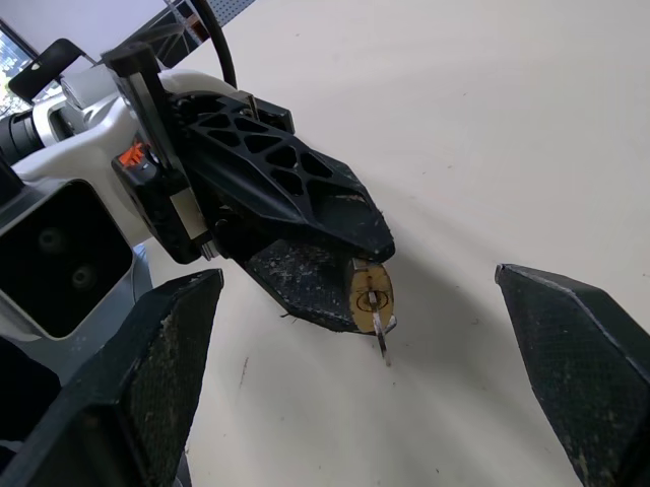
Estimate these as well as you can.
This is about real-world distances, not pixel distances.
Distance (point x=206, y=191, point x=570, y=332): 0.106 metres.
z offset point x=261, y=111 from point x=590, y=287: 0.077 metres.
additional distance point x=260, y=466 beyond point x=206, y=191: 0.051 metres.
